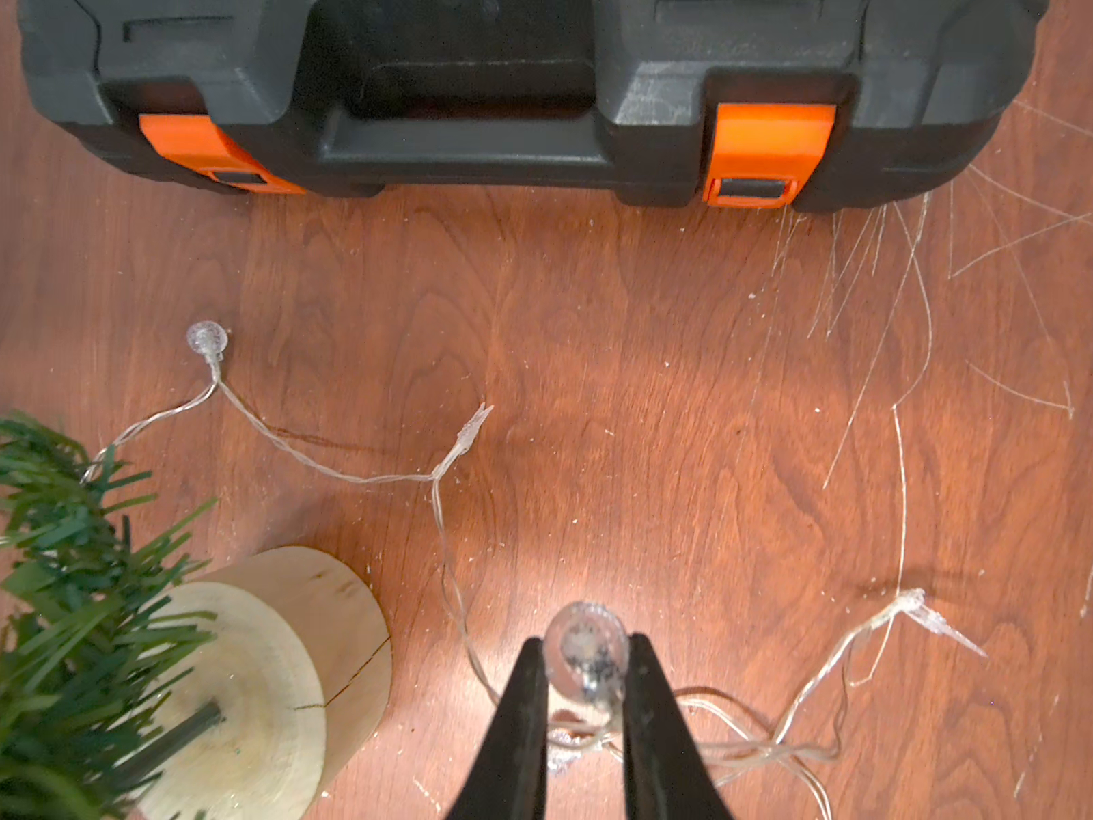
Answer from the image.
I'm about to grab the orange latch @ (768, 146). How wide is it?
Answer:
about 3.4 centimeters
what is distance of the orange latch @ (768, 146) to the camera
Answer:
about 14.4 centimeters
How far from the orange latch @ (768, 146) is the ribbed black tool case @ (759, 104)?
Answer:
about 1.2 centimeters
